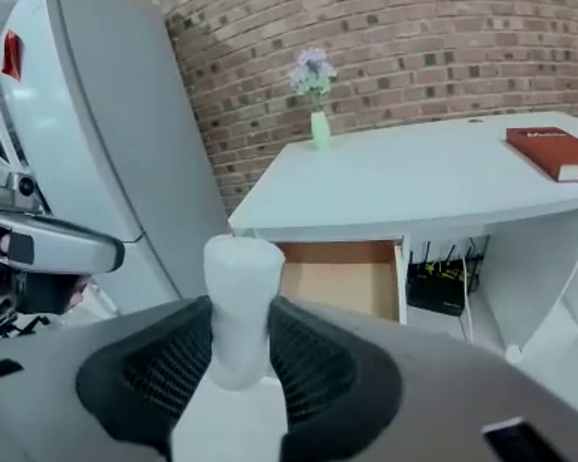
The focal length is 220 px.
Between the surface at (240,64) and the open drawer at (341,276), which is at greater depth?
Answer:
I think the surface at (240,64).
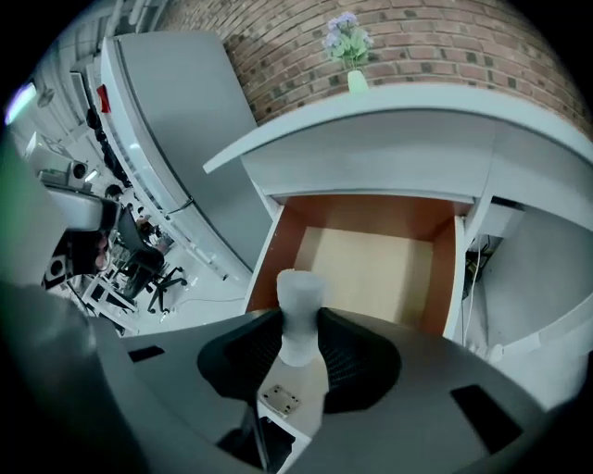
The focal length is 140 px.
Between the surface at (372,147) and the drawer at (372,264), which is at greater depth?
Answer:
I think the drawer at (372,264).
